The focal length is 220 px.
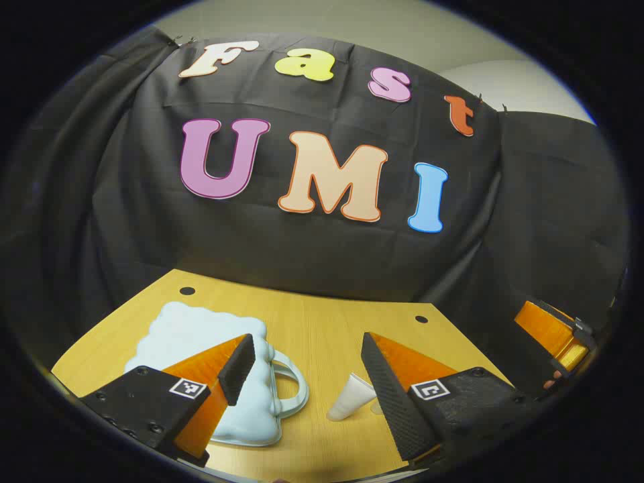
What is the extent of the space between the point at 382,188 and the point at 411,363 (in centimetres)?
66.5

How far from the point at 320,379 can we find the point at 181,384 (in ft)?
1.33

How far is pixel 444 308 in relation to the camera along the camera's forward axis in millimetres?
792

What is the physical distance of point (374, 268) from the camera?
761 millimetres

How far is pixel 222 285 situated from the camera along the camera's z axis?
2.220ft

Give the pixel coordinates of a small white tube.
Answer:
(351, 398)

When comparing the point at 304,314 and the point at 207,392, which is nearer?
the point at 207,392

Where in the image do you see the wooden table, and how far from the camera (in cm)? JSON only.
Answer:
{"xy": [325, 329], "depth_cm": 55.8}

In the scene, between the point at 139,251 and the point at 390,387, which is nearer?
the point at 390,387

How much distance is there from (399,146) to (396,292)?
0.63 meters

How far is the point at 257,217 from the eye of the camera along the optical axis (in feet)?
2.12

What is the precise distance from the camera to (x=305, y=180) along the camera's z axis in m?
0.63

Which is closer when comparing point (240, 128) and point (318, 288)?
point (240, 128)

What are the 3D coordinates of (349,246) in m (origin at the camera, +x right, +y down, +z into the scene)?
(0.094, 0.019, 0.719)

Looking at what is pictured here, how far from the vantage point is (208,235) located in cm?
64.8

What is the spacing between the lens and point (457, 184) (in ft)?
2.36

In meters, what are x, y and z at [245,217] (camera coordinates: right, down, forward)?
(-0.241, -0.089, 0.641)

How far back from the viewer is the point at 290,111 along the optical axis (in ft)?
1.82

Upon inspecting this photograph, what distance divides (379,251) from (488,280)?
493 mm
